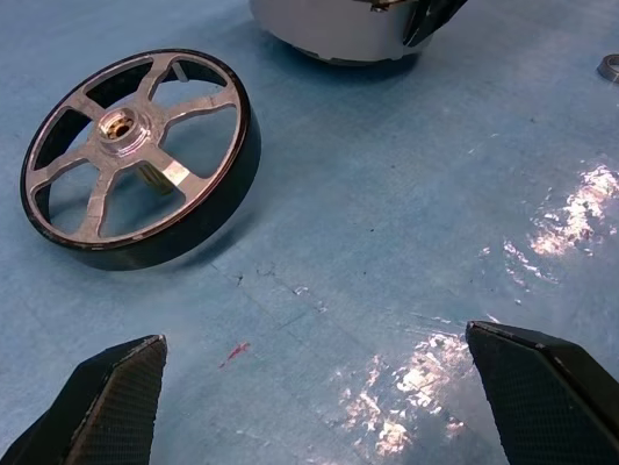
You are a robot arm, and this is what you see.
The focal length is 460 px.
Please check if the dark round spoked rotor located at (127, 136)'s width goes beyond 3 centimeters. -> yes
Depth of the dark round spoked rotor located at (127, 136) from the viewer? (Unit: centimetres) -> 14
